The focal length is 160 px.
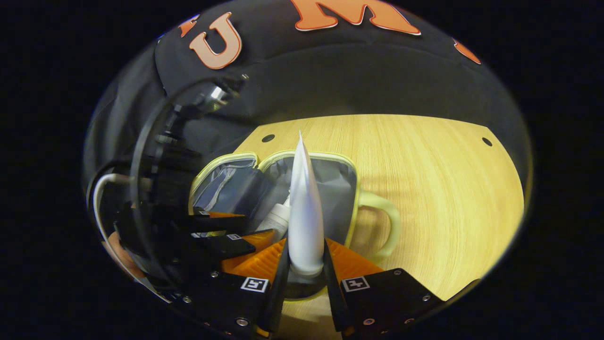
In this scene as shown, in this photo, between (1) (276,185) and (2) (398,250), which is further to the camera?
(1) (276,185)

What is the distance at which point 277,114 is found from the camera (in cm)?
52.6

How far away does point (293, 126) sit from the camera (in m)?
0.540

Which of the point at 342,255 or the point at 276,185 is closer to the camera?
the point at 342,255

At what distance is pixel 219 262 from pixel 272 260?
44 millimetres

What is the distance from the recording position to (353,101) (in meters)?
0.414

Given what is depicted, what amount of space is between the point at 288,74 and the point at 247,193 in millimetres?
401

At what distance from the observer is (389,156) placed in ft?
1.029

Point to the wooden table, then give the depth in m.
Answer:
(424, 179), 0.241 m

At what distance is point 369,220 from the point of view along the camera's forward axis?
0.749 ft

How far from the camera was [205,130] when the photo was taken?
0.542m

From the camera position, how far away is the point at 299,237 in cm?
10.9

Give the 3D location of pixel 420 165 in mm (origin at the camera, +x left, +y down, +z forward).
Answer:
(-261, -21, 267)

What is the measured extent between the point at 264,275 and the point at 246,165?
31.7 centimetres

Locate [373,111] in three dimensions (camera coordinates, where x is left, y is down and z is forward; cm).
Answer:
(-23.2, -23.7, 42.6)

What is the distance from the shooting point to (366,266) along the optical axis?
0.262 ft

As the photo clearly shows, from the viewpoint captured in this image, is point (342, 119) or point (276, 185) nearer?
point (276, 185)

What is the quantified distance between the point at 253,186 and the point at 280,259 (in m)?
0.197

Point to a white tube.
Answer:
(304, 212)
